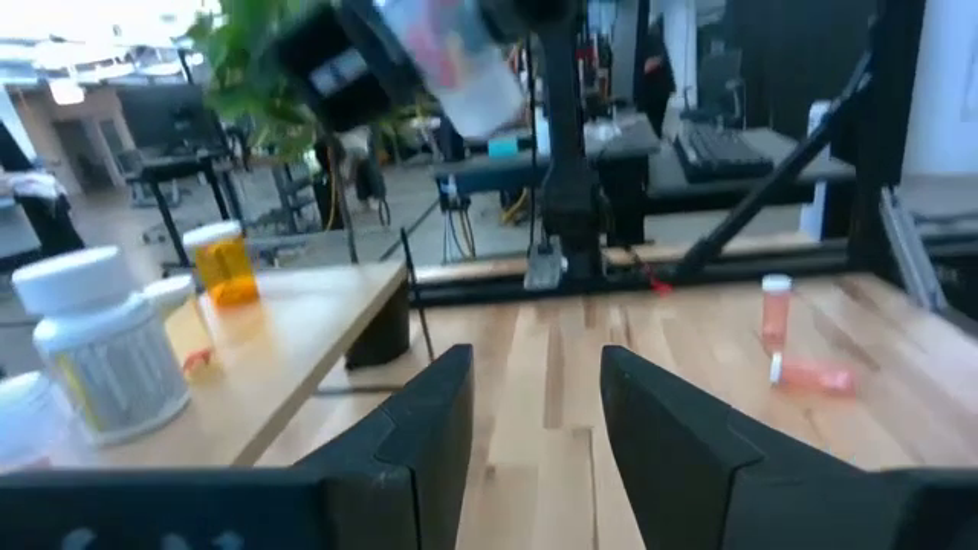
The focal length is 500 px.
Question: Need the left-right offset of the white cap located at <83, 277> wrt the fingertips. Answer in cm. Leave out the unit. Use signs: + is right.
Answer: -20.6

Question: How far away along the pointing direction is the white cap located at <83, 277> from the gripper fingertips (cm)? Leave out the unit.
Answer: 12.2

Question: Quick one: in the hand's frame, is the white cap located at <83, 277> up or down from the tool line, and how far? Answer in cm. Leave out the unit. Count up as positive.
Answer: -2.3

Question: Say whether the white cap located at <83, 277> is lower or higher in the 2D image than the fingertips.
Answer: higher

